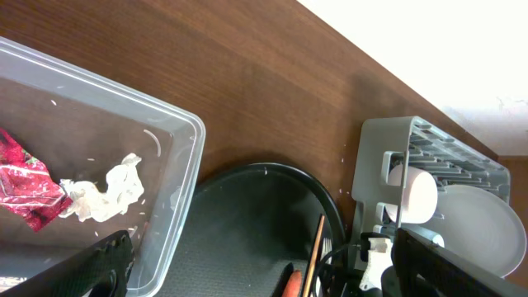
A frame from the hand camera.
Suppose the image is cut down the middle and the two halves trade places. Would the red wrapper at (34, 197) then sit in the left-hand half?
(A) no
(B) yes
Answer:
(A) no
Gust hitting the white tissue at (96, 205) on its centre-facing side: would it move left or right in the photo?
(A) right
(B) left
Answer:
(B) left
